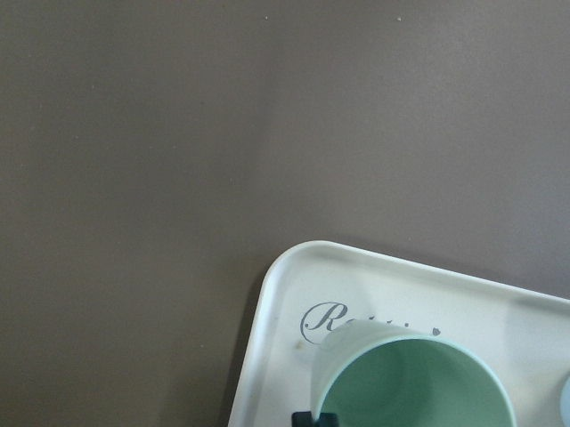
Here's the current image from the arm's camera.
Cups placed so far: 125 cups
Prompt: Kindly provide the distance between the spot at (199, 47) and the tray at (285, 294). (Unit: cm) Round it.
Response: 16 centimeters.

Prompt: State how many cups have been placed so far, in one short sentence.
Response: 125 cups have been placed so far.

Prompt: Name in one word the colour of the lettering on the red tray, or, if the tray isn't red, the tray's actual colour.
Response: White

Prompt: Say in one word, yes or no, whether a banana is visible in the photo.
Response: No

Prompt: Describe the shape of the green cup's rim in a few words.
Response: Round, like a circle

